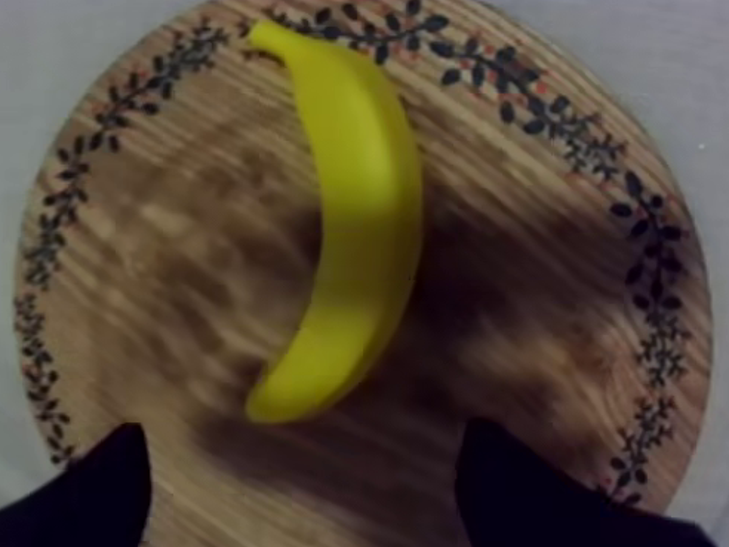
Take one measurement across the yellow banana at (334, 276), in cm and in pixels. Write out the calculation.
True span ≈ 13.6 cm
Opposite edges: (334, 402), (335, 45)
Span in pixels = √((335 − 334)² + (402 − 45)²) = 357 px
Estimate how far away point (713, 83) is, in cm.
16.6
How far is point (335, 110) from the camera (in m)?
0.193
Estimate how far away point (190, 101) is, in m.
0.237
